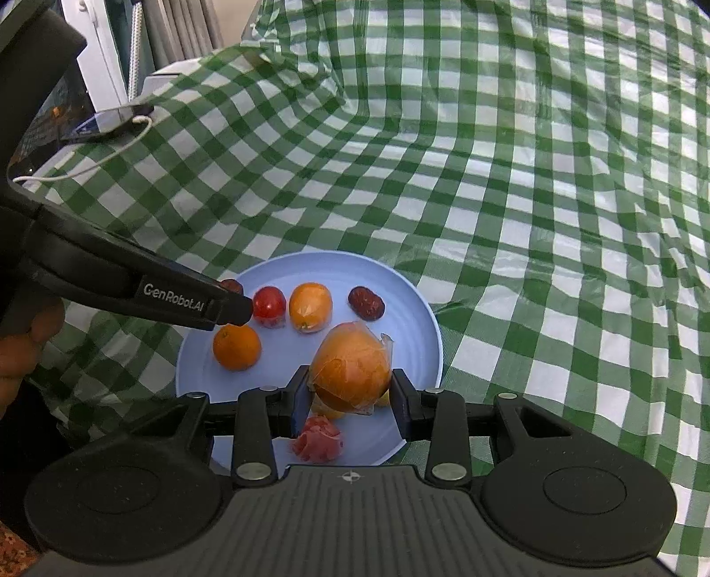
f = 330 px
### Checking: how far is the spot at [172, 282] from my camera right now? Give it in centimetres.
9.8 cm

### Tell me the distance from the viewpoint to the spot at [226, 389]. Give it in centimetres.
23.7 cm

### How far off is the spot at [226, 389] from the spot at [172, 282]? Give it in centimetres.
16.3 cm

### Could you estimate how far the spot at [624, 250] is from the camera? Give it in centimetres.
28.4 cm

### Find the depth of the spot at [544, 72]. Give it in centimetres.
35.8 cm

